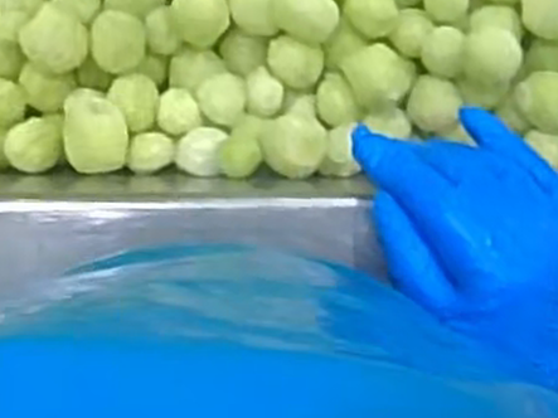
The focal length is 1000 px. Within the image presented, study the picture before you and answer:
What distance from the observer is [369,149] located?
1.442 ft

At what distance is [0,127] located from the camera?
52.4 centimetres

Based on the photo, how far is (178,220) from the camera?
1.490ft

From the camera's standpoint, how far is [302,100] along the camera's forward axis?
518 millimetres

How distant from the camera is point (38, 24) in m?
0.51

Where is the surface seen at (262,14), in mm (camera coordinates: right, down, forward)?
(-7, -99, 512)

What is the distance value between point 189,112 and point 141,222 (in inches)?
3.61

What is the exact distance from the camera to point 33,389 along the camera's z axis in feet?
0.69

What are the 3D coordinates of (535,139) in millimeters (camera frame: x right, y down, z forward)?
(135, -37, 514)

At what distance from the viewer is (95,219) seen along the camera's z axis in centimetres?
44.6

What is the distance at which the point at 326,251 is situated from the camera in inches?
17.97

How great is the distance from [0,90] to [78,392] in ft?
1.12

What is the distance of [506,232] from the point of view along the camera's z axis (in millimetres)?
415

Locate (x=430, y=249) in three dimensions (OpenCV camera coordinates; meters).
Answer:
(0.064, 0.017, 0.417)
